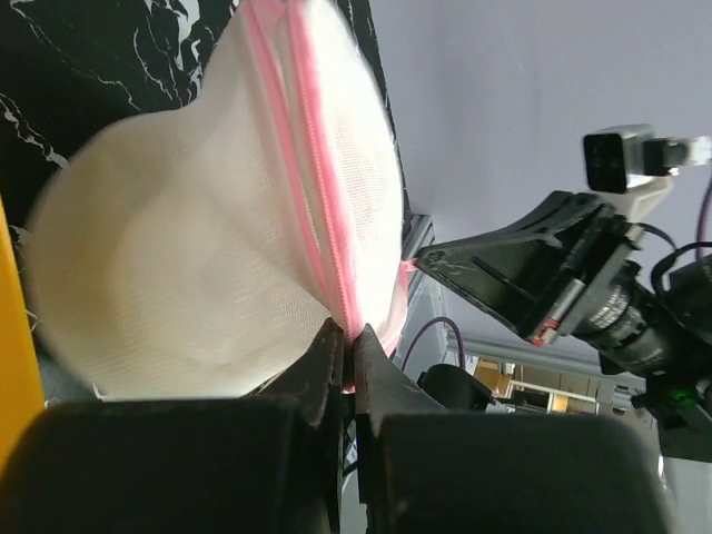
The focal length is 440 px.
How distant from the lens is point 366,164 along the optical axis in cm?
13.8

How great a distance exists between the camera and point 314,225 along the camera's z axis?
0.13 m

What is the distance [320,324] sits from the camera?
0.14m

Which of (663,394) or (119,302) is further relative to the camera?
(663,394)

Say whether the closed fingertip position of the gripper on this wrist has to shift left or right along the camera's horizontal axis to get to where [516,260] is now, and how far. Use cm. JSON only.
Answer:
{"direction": "right", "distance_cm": 10.5}

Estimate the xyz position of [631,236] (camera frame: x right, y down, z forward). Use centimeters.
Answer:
(16.8, -2.1, 26.3)

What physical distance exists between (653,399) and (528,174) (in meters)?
0.37

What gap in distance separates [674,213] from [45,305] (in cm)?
66.5

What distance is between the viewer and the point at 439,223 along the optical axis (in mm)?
718

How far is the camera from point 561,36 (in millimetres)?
473

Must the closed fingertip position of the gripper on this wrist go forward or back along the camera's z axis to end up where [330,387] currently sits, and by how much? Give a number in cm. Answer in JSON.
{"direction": "back", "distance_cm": 6.3}

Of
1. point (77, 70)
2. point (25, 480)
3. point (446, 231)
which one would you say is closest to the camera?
point (25, 480)

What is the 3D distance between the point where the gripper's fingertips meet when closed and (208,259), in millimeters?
56

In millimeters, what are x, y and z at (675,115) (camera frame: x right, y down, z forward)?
(358, -176, 483)

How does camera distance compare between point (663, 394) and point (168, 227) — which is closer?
point (168, 227)

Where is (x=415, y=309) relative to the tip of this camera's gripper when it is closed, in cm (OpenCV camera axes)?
(9.4, 4.2, 54.0)

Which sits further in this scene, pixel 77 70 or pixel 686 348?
pixel 686 348

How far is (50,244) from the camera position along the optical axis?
0.20m

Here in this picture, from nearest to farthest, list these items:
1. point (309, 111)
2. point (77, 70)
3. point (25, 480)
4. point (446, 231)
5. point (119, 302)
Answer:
1. point (25, 480)
2. point (309, 111)
3. point (119, 302)
4. point (77, 70)
5. point (446, 231)

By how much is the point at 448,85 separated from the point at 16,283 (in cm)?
55.0

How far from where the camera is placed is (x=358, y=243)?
5.14 inches

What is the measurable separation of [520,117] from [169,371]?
1.735 feet

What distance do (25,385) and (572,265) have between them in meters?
0.28

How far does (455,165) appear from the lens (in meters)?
0.63

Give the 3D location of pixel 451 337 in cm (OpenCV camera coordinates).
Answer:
(18.9, 13.5, 87.7)

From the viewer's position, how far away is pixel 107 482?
30 millimetres

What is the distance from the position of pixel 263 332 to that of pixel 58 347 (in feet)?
0.40
